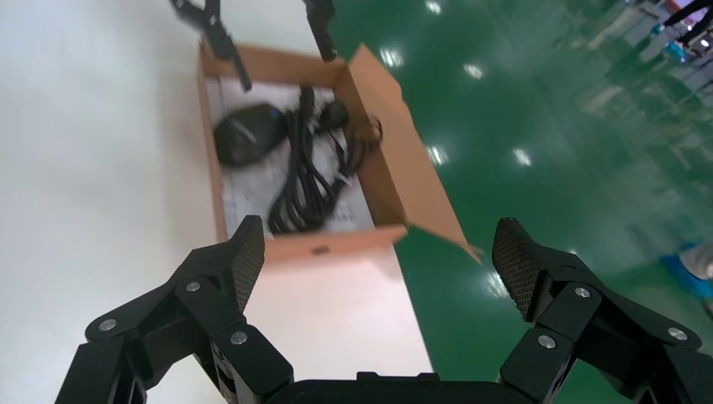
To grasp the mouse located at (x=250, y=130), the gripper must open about 5.4 cm.
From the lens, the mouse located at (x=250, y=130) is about 35.6 cm away.
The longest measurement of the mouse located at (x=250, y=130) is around 7.7 cm.
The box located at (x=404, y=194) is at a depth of 37.9 cm.
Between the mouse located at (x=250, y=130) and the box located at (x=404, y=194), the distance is 16.5 cm.
